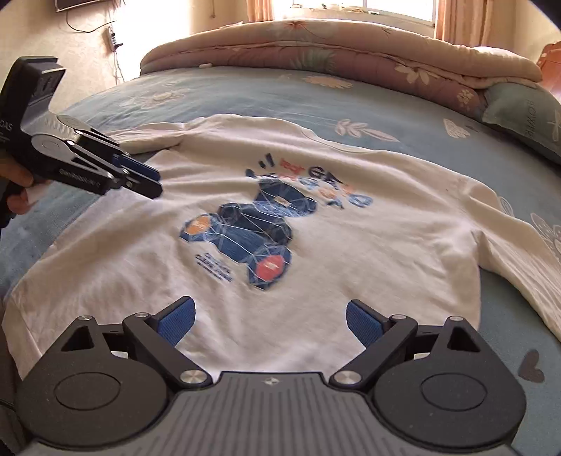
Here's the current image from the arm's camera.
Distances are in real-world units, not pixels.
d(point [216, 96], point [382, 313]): 23.3 inches.
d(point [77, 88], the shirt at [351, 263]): 78.6 inches.
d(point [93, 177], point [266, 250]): 6.3 inches.
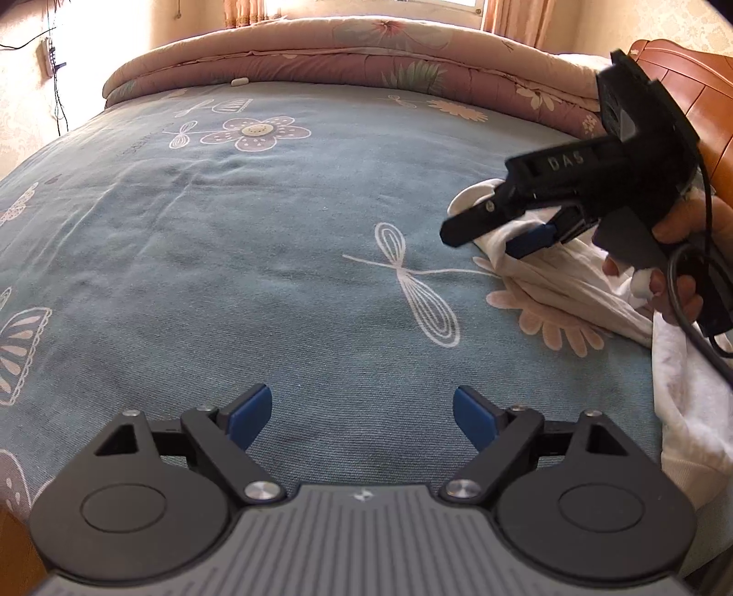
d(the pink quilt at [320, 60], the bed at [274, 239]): 30.0 inches.
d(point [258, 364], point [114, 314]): 5.4 inches.
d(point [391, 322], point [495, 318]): 3.3 inches.
